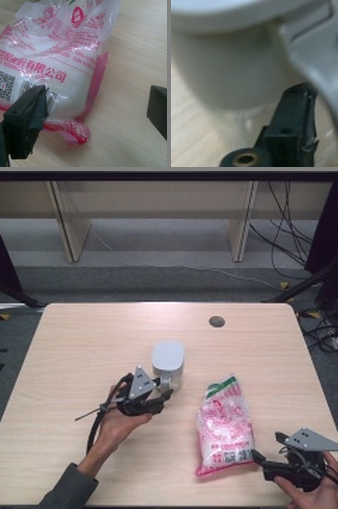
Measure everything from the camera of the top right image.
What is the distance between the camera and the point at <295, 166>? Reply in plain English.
It's 74 mm away.

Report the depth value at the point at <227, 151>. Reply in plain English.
199 mm or so.

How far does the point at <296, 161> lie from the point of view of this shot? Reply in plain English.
About 74 mm from the camera.

